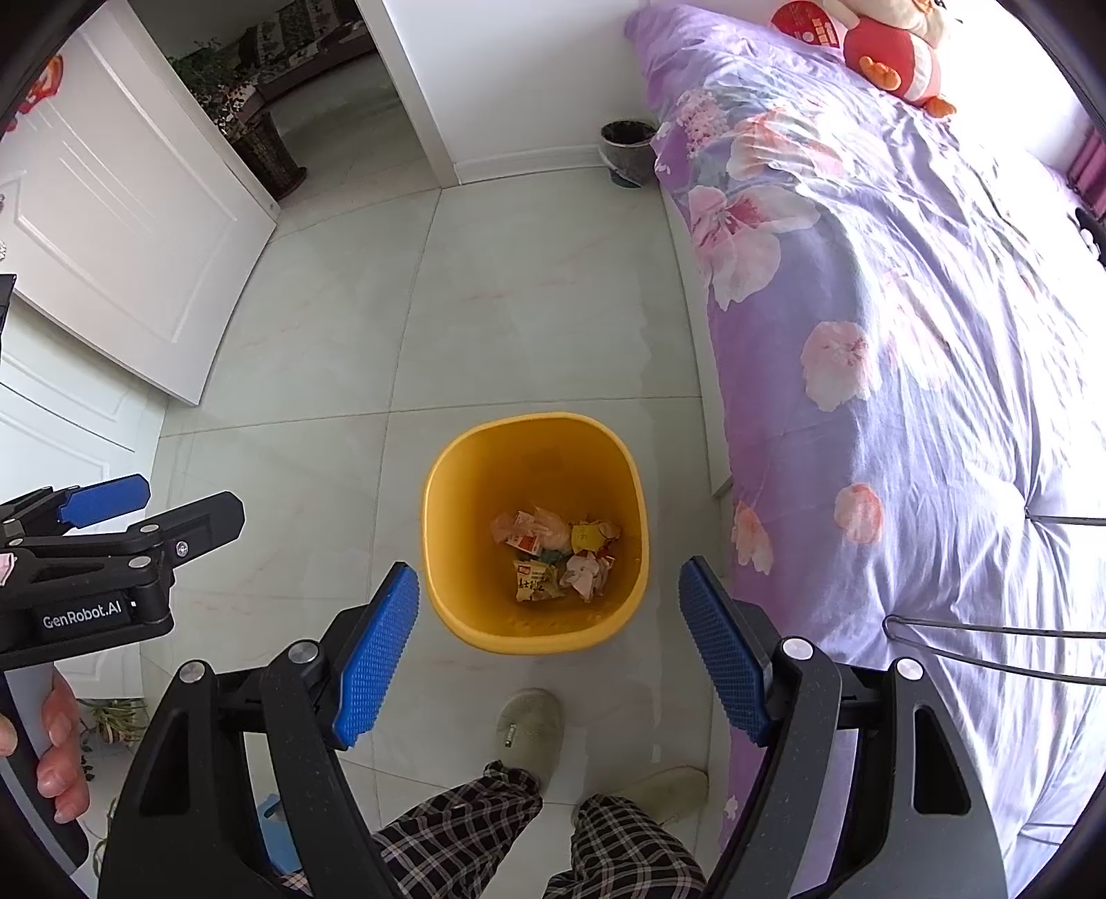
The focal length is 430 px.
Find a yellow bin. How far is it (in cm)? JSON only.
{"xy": [562, 463], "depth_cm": 51.7}
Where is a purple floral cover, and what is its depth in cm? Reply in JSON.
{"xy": [847, 282], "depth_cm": 27.9}
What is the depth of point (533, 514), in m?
0.595
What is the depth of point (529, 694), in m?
0.649
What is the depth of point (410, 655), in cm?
71.5
